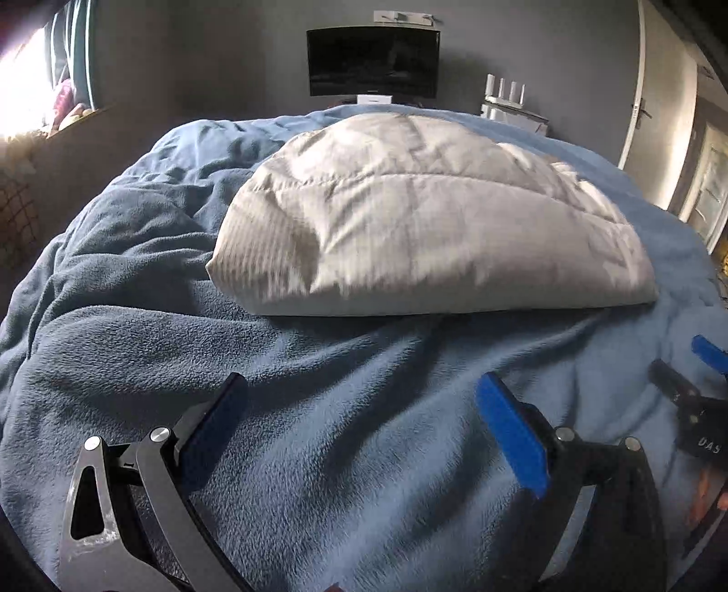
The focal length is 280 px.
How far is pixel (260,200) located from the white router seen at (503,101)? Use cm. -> Roughly 163.0 centimetres in a straight line.
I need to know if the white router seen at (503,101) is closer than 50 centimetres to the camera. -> no
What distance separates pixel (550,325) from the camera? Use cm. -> About 23.5 centimetres.
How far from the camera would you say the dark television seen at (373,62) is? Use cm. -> It's about 111.8 centimetres away.
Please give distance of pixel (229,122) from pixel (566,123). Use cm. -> About 188.1 centimetres apart.
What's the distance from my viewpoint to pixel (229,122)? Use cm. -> Depth: 61.0 centimetres.
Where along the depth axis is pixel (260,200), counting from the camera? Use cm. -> Roughly 23.7 centimetres from the viewpoint.
